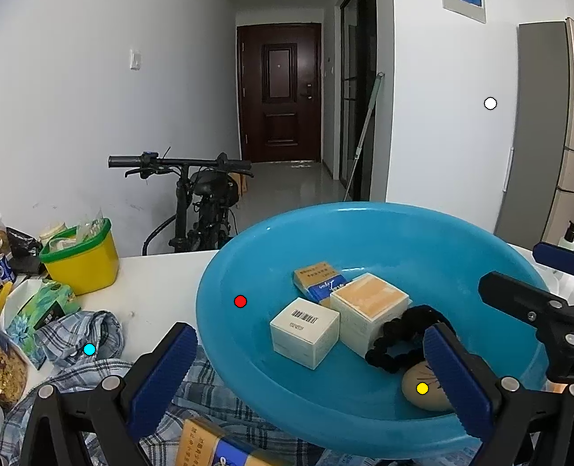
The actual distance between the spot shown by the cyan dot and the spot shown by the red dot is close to 19 centimeters.
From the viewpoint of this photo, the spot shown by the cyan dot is 23 centimeters away.
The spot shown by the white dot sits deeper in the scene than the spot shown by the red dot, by 92 centimeters.
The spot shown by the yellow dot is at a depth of 18 centimeters.
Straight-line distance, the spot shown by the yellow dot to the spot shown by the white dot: 175 centimeters.
